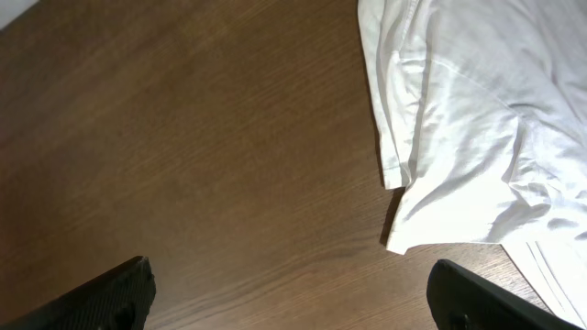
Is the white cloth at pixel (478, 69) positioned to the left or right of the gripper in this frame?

Right

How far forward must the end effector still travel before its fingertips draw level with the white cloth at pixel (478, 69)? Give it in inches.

8.9 inches

